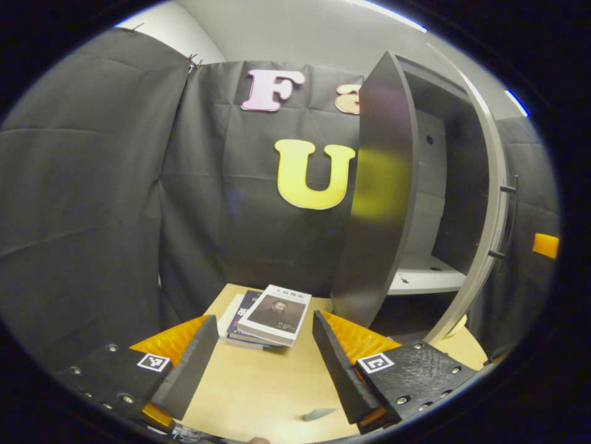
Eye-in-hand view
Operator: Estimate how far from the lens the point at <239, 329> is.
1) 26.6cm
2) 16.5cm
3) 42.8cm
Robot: 2
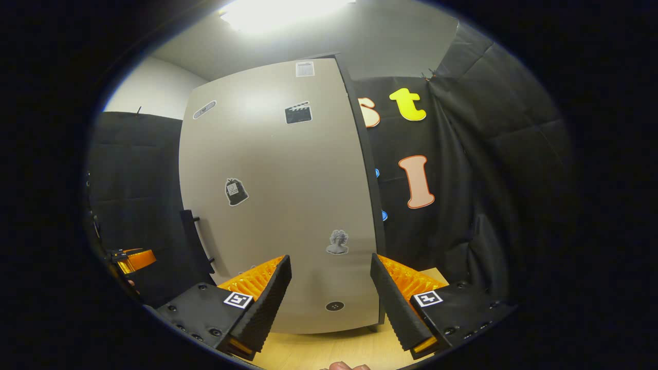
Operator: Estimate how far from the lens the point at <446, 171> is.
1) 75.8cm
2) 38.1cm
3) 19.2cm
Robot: 1
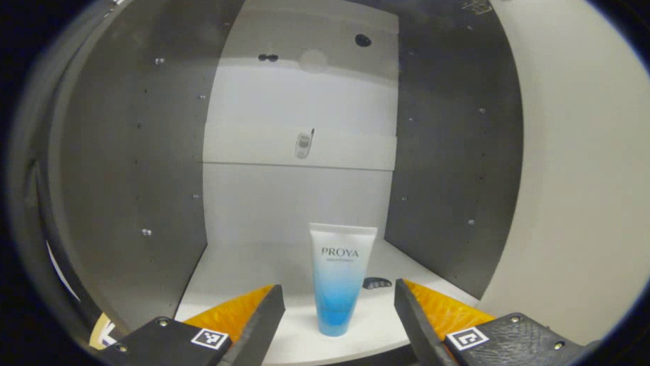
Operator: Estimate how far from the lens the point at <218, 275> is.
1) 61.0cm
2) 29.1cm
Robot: 2
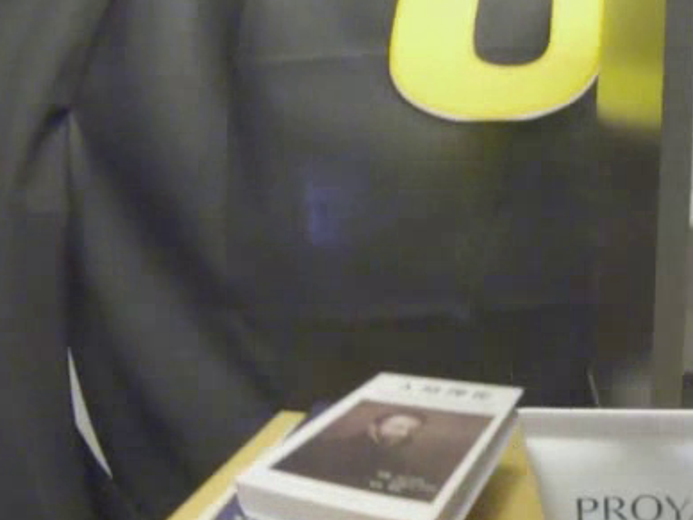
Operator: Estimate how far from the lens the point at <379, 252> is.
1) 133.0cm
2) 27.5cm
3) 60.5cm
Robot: 2
